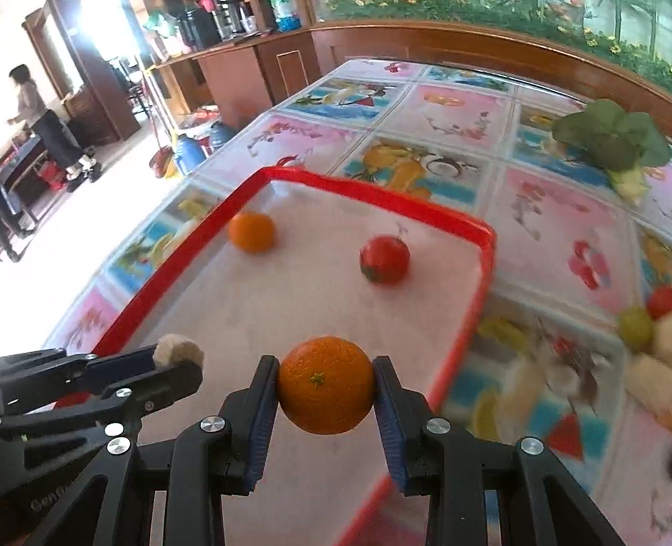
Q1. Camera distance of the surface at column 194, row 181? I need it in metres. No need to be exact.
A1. I'd estimate 0.31 m.

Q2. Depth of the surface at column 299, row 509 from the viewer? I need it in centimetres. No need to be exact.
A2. That's 13 cm.

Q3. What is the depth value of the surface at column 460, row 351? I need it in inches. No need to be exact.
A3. It's 6 in away.

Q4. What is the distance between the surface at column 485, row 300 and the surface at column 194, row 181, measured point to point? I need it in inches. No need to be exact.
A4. Roughly 12 in.

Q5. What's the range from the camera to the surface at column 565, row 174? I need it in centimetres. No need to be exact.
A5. Approximately 25 cm.

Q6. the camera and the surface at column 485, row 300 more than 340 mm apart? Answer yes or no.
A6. No

